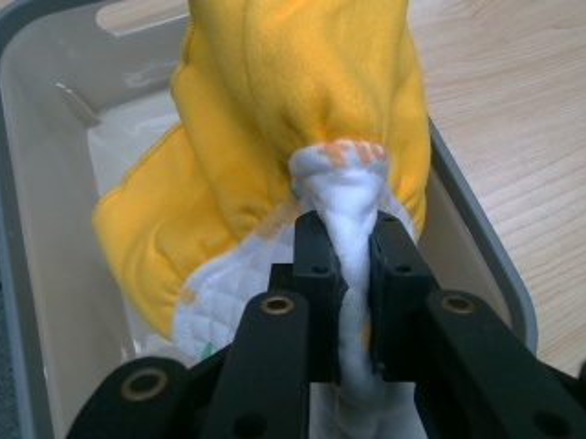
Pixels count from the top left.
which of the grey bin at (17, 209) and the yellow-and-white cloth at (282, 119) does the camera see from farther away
grey bin
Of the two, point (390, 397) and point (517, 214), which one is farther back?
point (517, 214)
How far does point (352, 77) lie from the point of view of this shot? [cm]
9.3
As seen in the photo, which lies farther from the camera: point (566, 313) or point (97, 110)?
point (97, 110)
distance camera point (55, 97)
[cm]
24.9
